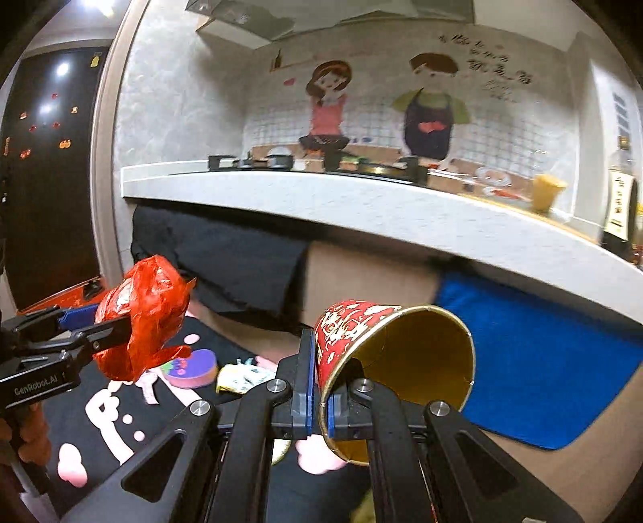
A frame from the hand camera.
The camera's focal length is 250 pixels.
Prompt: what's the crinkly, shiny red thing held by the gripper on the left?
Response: a crumpled red plastic bag

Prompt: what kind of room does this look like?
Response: a kitchen

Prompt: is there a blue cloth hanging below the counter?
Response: yes, a blue cloth is hanging there on the right.

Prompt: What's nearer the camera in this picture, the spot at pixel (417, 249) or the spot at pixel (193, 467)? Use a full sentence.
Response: Between the spot at pixel (417, 249) and the spot at pixel (193, 467), the one that comes first in depth is the spot at pixel (193, 467).

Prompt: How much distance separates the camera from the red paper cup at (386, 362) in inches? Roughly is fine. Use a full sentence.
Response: The distance from the camera to the red paper cup at (386, 362) is 6 inches.

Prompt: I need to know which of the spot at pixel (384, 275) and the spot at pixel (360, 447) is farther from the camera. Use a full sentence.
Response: Measured from the camera, the farther of the spot at pixel (384, 275) and the spot at pixel (360, 447) is the spot at pixel (384, 275).

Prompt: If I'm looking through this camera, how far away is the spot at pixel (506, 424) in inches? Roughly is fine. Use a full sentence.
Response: The distance from the camera to the spot at pixel (506, 424) is 9 inches.

